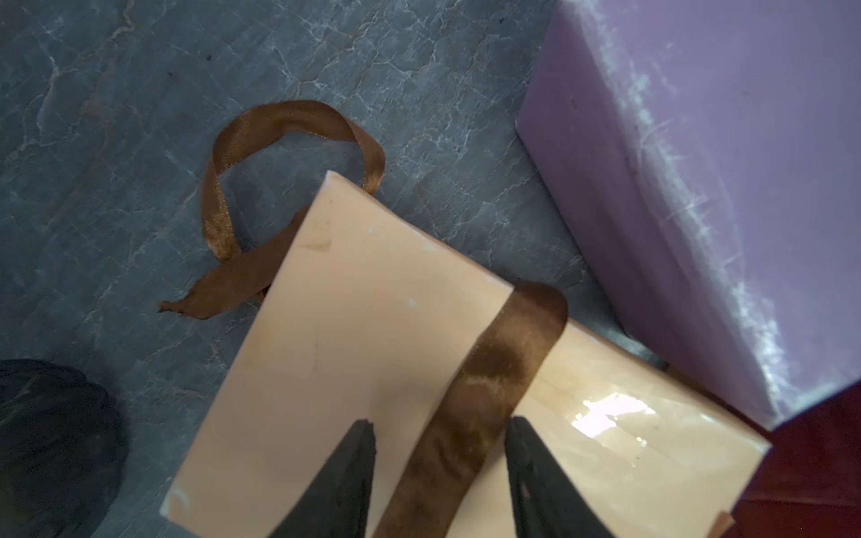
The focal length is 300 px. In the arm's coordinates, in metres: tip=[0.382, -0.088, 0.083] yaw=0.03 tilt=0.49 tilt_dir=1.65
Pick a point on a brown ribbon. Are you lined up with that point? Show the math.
Brown ribbon: at (512, 346)
Where the gripper would land: (434, 431)
Offset right in the image ~ 0.025 m
Offset up in the image ~ 0.026 m
Image right, in the arm's axes = (cos(yaw), sin(yaw)) = (cos(0.03), sin(0.03)) = (1.000, 0.030)
Image up, in the arm's axes = (-sin(yaw), cos(yaw)) = (-0.030, 1.000)
Move = offset right * image right + offset up * image up = 0.025 * (1.000, 0.030) + 0.026 * (-0.030, 1.000) = (0.024, 0.027) m
New position = tip + move = (0.382, -0.088) + (0.024, 0.027) = (0.406, -0.061) m
Length of the move = sqrt(0.024**2 + 0.027**2) = 0.036 m
Lined up (within 0.02 m)? 0.036 >= 0.02, so no
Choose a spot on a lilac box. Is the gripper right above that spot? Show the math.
Lilac box: at (689, 122)
Where the gripper would land: (434, 431)
Offset right in the image ~ 0.070 m
Offset up in the image ~ 0.086 m
Image right, in the arm's axes = (cos(yaw), sin(yaw)) = (cos(0.03), sin(0.03)) = (1.000, 0.030)
Image up, in the arm's axes = (-sin(yaw), cos(yaw)) = (-0.030, 1.000)
Move = offset right * image right + offset up * image up = 0.070 * (1.000, 0.030) + 0.086 * (-0.030, 1.000) = (0.067, 0.088) m
New position = tip + move = (0.382, -0.088) + (0.067, 0.088) = (0.449, 0.000) m
Length of the move = sqrt(0.067**2 + 0.088**2) = 0.111 m
Lined up (within 0.02 m)? 0.111 >= 0.02, so no
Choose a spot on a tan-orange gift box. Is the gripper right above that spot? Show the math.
Tan-orange gift box: at (378, 309)
Where the gripper would land: (434, 431)
Offset right in the image ~ -0.019 m
Offset up in the image ~ 0.037 m
Image right, in the arm's axes = (cos(yaw), sin(yaw)) = (cos(0.03), sin(0.03)) = (1.000, 0.030)
Image up, in the arm's axes = (-sin(yaw), cos(yaw)) = (-0.030, 1.000)
Move = offset right * image right + offset up * image up = -0.019 * (1.000, 0.030) + 0.037 * (-0.030, 1.000) = (-0.020, 0.036) m
New position = tip + move = (0.382, -0.088) + (-0.020, 0.036) = (0.362, -0.052) m
Length of the move = sqrt((-0.020)**2 + 0.036**2) = 0.041 m
Lined up (within 0.02 m)? 0.041 >= 0.02, so no
